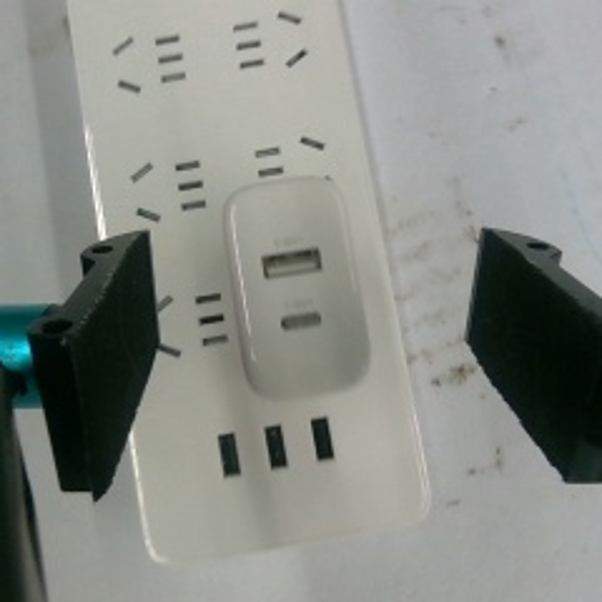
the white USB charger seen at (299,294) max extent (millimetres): 66
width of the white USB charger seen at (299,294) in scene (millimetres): 36
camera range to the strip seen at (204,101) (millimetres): 171
